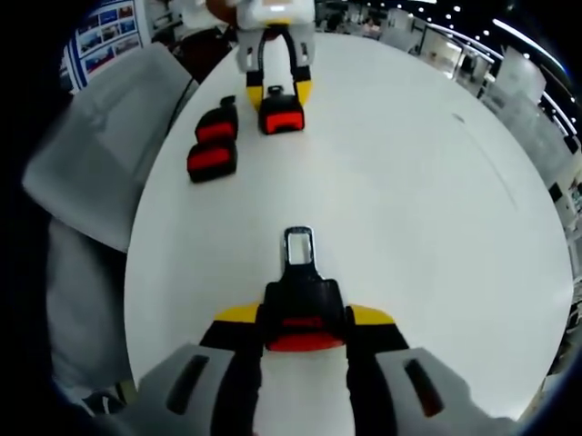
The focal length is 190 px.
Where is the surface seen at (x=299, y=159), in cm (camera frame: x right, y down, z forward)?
(0.3, -6.7, 19.4)

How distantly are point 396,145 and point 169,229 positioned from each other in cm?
27.9

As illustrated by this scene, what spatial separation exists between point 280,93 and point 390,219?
0.263 meters

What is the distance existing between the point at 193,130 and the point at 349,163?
0.755 ft

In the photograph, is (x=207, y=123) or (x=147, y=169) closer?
(x=207, y=123)

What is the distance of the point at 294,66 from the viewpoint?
7.16 inches

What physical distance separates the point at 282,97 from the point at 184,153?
149 millimetres

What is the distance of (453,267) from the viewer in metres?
0.135

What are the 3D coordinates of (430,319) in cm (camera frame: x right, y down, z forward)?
(11.1, 8.0, 11.7)

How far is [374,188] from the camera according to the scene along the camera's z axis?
0.577ft

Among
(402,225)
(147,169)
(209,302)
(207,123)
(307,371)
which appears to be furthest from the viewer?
(147,169)

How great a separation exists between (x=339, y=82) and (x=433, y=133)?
210mm

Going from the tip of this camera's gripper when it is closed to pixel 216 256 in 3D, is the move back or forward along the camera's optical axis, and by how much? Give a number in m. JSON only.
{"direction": "forward", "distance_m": 0.021}

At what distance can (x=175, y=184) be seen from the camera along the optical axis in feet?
0.608

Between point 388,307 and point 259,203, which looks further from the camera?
point 259,203

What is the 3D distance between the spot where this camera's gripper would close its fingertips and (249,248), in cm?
6.4

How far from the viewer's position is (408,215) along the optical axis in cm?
16.2

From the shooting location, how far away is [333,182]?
17.9 centimetres

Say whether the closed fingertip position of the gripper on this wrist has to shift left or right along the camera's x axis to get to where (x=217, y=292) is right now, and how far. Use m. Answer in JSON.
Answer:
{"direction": "left", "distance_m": 0.065}

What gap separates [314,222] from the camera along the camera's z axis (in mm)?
160

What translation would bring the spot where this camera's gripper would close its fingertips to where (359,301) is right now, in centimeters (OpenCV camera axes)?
(4.2, -0.4, 0.4)

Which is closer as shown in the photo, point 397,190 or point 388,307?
point 388,307

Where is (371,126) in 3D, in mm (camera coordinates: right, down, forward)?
(102, -133, 227)

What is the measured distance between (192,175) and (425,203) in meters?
0.240

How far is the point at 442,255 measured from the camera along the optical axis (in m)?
0.141

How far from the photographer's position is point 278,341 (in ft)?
0.324

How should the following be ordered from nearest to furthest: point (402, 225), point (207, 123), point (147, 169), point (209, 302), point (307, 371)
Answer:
1. point (307, 371)
2. point (209, 302)
3. point (402, 225)
4. point (207, 123)
5. point (147, 169)
